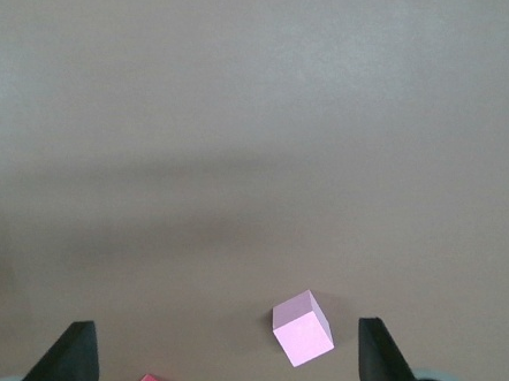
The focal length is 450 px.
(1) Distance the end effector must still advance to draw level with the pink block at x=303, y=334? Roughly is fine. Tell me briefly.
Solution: Approximately 0.39 m.
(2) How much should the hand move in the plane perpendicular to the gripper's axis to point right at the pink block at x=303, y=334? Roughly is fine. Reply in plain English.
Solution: 0.07 m to the right and 0.21 m down in the gripper's own frame.
